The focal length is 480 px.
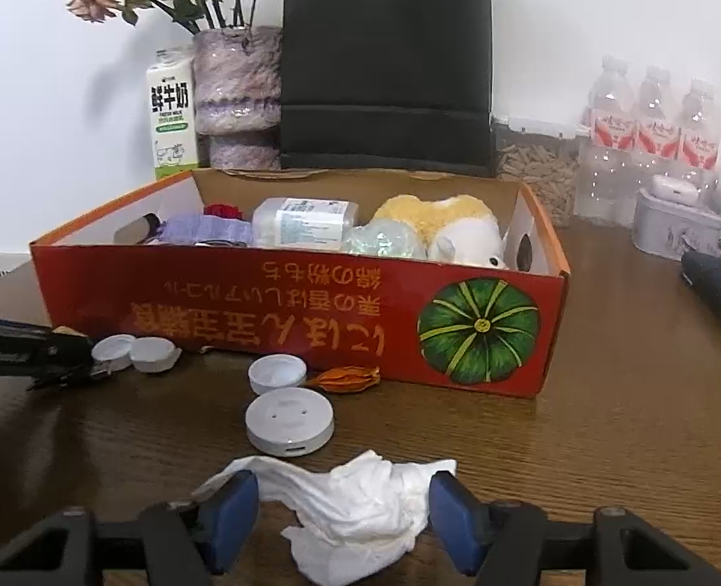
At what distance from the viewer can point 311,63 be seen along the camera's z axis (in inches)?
21.54

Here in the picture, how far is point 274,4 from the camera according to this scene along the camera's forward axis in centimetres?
62.1

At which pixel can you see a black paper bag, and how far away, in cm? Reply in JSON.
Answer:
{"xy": [385, 60], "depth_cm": 52.1}

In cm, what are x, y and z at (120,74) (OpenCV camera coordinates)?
(-42.7, -41.7, 74.7)

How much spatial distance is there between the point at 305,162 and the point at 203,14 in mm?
258

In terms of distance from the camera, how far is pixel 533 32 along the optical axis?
544 millimetres

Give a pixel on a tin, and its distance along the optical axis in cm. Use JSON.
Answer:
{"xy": [675, 224], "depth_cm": 46.6}

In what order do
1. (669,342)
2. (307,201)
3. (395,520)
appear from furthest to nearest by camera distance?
1. (307,201)
2. (669,342)
3. (395,520)

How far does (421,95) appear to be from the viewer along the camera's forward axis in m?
0.526

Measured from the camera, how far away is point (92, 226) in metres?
0.332

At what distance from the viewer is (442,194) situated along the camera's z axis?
42.3cm

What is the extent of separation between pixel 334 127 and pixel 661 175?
402 millimetres

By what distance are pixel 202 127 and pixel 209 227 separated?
27.0 cm

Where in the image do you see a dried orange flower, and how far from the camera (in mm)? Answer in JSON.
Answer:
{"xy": [348, 379], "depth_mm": 243}

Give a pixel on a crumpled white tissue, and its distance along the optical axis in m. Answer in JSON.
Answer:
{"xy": [350, 505], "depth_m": 0.136}

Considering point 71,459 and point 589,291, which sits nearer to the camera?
point 71,459

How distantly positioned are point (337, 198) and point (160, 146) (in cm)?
37.2

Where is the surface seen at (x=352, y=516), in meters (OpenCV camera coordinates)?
(-0.002, 0.066, 0.133)

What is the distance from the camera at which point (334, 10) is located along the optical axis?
1.682 ft

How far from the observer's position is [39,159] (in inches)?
34.55

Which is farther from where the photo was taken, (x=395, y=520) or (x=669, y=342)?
(x=669, y=342)

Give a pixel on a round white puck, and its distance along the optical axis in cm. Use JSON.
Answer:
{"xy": [290, 421], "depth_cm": 21.1}
